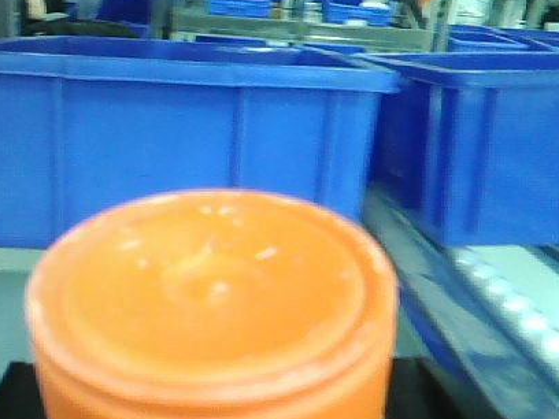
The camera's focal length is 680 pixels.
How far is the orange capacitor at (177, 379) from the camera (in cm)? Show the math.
Physical size ≈ 4.0 cm
Opposite edges: (37, 379), (388, 379)
Size in pixels = 388 − 37 = 351 px
Depth = focal length × physical size ÷ size in pixels = 680 × 4.0 ÷ 351 = 7.7 cm
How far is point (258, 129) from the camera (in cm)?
50.6
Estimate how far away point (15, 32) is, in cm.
97.6
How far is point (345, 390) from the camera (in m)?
0.07
